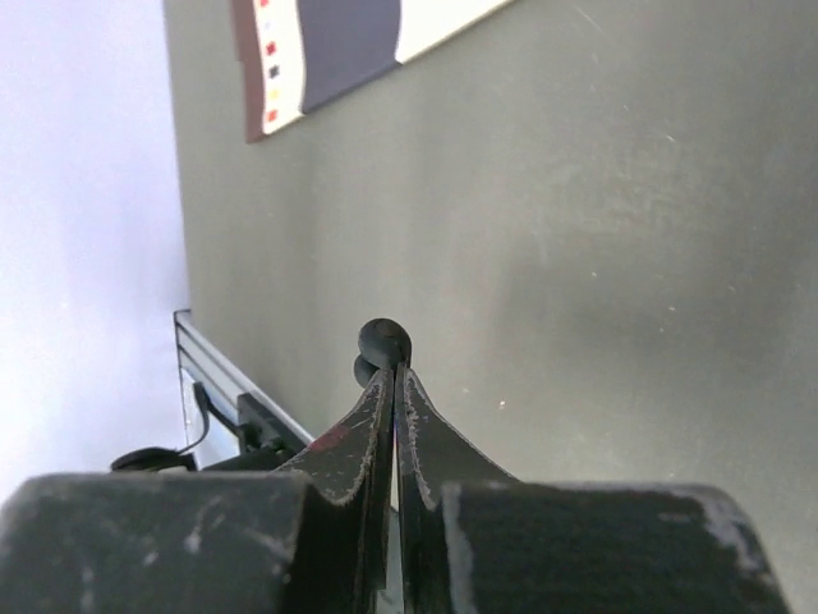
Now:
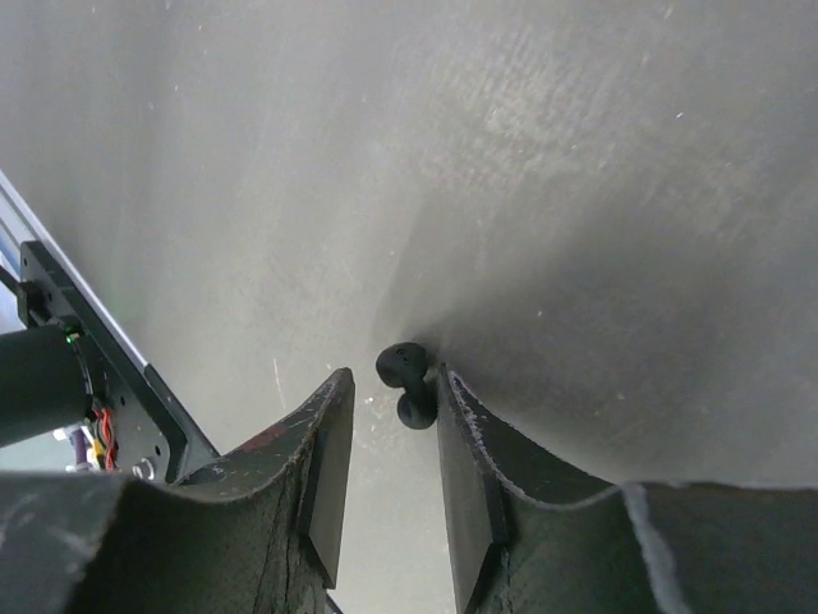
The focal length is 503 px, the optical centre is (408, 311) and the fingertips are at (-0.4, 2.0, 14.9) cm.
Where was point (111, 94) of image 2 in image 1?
[285, 261]
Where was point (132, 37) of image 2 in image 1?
[294, 218]
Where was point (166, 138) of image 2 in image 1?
[325, 275]
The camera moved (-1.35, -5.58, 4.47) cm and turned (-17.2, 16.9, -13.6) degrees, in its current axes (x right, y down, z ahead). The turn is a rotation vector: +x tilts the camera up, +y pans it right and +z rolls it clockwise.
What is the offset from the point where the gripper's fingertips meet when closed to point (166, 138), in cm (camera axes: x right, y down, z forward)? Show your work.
Same point in image 1: (325, 275)
Lens distortion: small
Corrected for the turn = (325, 275) rotated by (17.2, -16.9, 13.6) degrees = (180, 60)
Shift in y = 60 - 138 = -78 px
Pixels from centre = 60 - 311 = -251 px
Depth = (focal length × move down - pixels from centre × move ahead) / shift = (503 × (-5.58) - (-251) × 4.47) / (-78) = (-2806.74 - (-1121.97)) / (-78) = -1684.77 / (-78) = 21.6 cm
Right of the camera ≈ -10.6 cm
Down from the camera ≈ -7.5 cm
From the fingertips = (right, down, depth) - fingertips = (-10.6, -7.5, 21.6) - (-0.4, 2.0, 14.9) = (-10.2, -9.5, 6.7) cm
Would closing now pinch that exact spot? no
